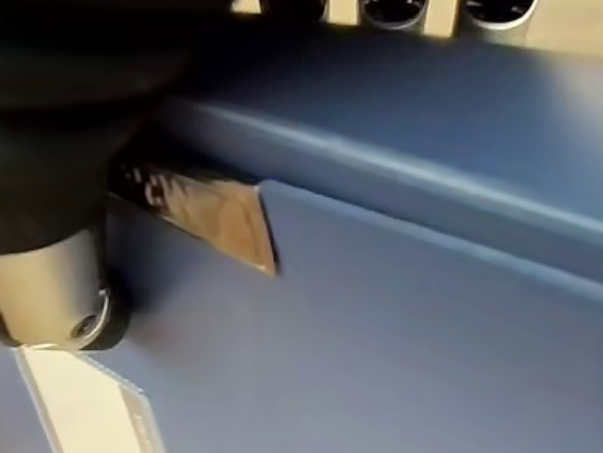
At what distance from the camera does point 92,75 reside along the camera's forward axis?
60 mm

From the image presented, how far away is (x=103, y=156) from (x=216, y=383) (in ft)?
0.154

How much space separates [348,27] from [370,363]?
0.209 feet

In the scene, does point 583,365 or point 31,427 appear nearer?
point 583,365

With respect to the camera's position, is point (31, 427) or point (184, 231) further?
point (31, 427)

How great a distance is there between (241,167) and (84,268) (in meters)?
0.033

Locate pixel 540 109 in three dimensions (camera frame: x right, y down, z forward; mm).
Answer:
(34, -17, 72)

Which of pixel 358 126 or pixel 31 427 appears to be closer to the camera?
pixel 358 126

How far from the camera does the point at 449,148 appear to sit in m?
0.065

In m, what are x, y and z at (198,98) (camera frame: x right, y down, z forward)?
(-0.016, -0.020, 0.075)

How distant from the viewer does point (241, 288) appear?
8.1 cm

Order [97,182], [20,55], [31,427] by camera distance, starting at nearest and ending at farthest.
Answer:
1. [20,55]
2. [97,182]
3. [31,427]

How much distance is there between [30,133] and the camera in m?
0.061

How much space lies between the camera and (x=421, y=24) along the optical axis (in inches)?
4.43

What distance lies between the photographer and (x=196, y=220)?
0.256ft

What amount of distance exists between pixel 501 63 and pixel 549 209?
0.038 meters

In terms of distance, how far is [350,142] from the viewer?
0.218 ft

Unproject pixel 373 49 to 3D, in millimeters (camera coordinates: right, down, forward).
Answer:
(13, -32, 87)

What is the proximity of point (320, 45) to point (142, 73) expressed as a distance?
37 mm

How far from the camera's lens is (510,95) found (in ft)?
0.245

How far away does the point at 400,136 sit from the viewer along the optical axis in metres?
0.067

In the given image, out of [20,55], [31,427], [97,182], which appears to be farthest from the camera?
[31,427]
